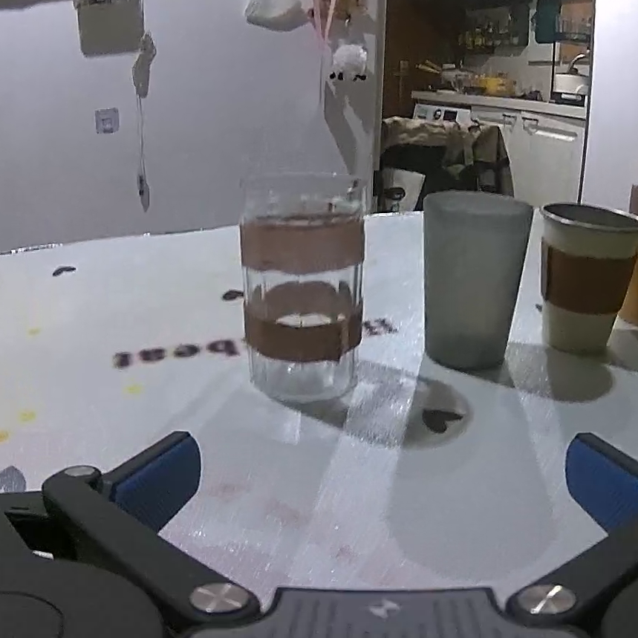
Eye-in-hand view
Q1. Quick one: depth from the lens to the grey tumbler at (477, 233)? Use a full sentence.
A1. Relative to the camera, the grey tumbler at (477, 233) sits at a depth of 13.4 inches.

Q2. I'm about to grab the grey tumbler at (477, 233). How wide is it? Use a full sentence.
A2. From the image, the width of the grey tumbler at (477, 233) is estimated at 2.5 inches.

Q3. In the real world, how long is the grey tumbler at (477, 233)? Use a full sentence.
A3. The length of the grey tumbler at (477, 233) is about 5.0 inches.

